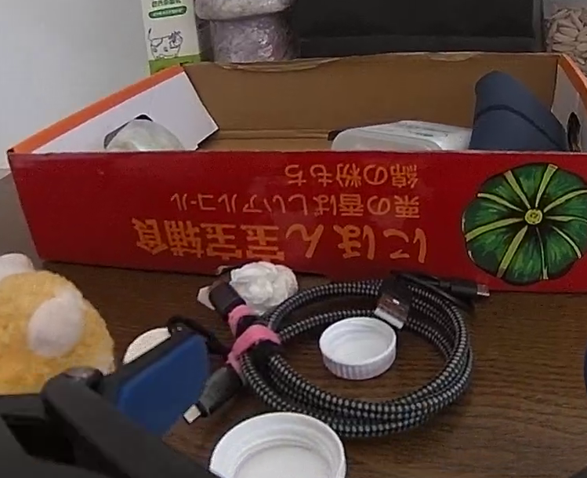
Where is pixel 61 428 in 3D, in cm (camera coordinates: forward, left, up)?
(8.3, 3.7, -2.9)

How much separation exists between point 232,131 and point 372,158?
30.0cm

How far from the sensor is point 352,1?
0.596 m

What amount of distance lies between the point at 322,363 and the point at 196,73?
1.152 feet

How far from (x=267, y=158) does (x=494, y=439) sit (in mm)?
153

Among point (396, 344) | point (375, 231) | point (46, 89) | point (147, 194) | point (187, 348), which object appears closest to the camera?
point (187, 348)

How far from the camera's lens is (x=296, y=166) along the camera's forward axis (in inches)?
10.22

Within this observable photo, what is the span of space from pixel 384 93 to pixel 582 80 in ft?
0.587

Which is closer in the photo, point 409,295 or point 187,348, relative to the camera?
point 187,348

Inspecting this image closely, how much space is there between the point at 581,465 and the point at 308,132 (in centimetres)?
38.4

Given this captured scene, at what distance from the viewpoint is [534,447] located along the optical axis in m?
0.179

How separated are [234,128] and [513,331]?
13.86 inches

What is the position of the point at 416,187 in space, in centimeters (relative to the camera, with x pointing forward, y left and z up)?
(24.7, -5.3, 2.2)

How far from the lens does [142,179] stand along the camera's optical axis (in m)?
0.290

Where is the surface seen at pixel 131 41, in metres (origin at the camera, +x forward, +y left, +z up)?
(0.853, 0.262, 0.300)

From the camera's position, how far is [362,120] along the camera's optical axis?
18.99 inches

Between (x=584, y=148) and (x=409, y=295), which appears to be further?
(x=584, y=148)

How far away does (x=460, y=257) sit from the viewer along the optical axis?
10.17 inches

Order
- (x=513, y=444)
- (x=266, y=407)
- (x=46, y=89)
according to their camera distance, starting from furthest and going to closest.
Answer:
(x=46, y=89) → (x=266, y=407) → (x=513, y=444)

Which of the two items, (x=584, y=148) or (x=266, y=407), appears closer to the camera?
(x=266, y=407)

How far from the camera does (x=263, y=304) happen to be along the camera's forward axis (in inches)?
10.18

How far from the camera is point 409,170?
0.801 feet

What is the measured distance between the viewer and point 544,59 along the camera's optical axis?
15.99 inches
